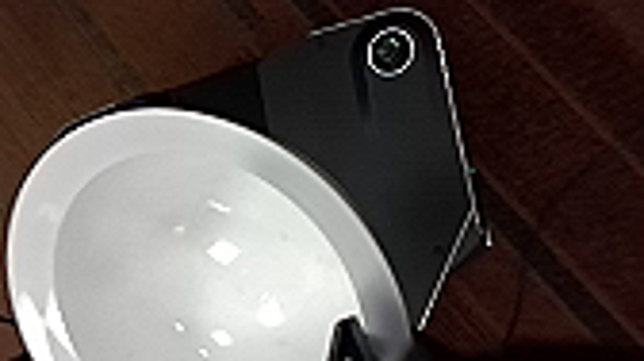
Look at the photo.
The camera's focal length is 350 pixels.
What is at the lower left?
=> It is a shiny white bowl.
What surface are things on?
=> They are on a brown surface that looks like wood.
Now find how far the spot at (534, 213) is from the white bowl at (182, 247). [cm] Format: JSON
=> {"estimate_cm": 61.0}
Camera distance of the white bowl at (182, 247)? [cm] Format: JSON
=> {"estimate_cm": 15.7}
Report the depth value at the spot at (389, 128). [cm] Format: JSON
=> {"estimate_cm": 41.8}
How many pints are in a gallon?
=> There are 8 pints in a gallon.
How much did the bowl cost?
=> I can't tell the bowl's price from the photo.
